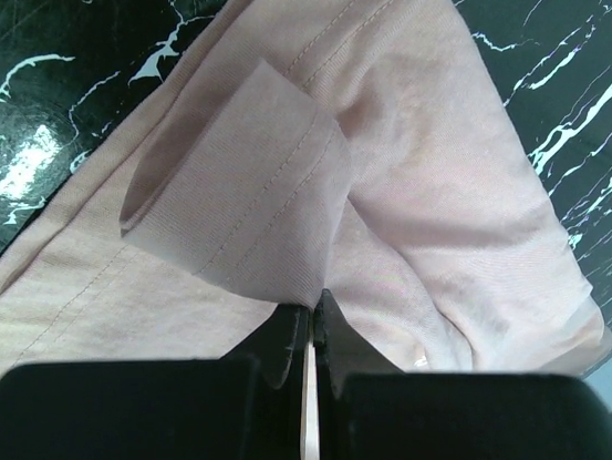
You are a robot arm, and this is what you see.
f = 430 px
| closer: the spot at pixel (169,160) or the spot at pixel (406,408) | spot at pixel (406,408) |
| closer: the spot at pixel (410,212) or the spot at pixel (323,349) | spot at pixel (323,349) |
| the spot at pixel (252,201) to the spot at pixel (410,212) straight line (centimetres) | 8.9 |
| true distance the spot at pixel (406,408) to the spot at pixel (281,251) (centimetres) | 9.9 |
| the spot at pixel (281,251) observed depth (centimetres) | 12.9 |
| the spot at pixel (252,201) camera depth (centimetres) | 12.7 |
